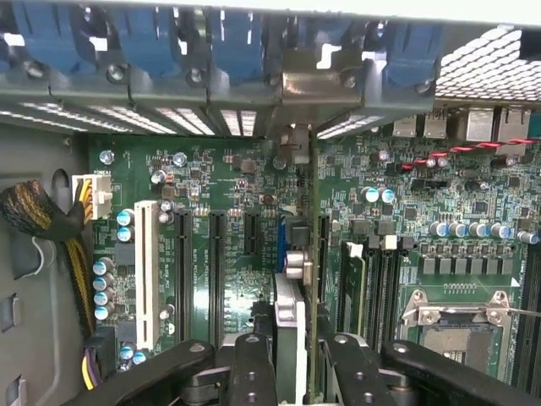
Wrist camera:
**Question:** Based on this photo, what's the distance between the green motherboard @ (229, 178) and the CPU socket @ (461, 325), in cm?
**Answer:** 17.8

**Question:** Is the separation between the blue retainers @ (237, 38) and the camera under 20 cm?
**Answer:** Yes

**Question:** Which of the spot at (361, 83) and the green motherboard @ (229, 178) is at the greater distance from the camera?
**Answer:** green motherboard @ (229, 178)

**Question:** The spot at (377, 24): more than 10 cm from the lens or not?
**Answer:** No

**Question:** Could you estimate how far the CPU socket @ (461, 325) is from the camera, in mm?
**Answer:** 217

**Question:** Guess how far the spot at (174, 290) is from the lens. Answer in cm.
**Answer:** 20.4

